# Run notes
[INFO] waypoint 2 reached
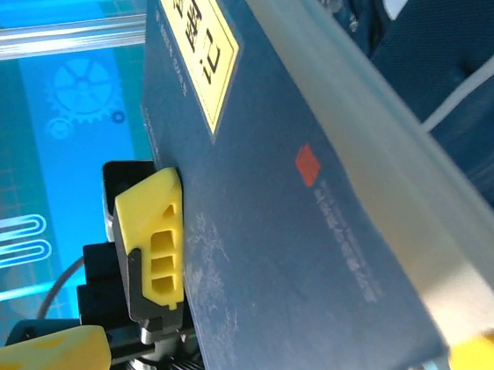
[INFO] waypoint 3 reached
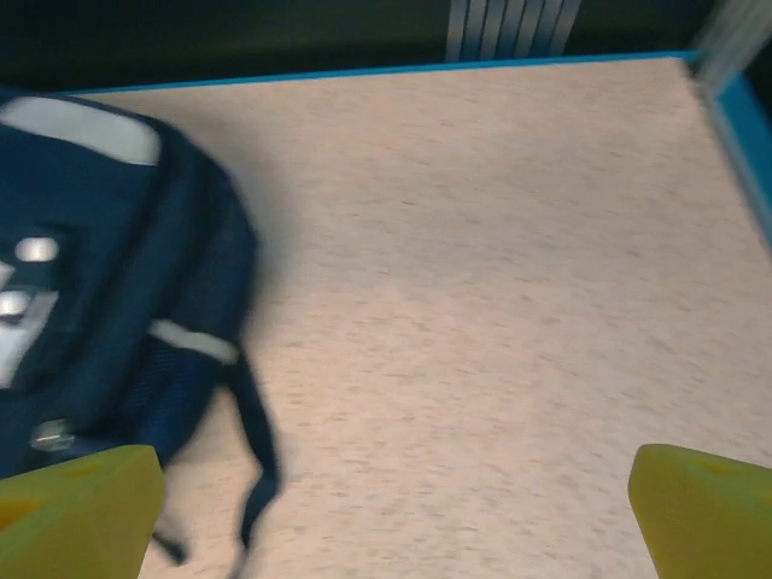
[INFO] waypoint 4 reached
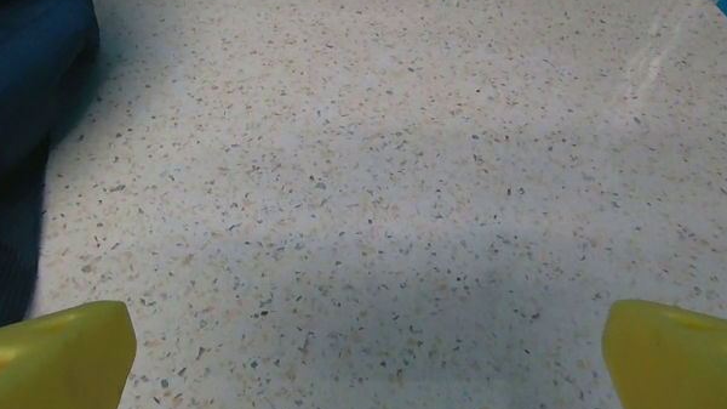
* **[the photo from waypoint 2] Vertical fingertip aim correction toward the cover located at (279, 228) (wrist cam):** Up.
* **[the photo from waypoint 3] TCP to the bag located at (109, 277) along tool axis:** 18 centimetres.
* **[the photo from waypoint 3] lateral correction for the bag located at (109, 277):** Left.
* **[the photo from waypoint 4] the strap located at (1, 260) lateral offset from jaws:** Left by 16 centimetres.
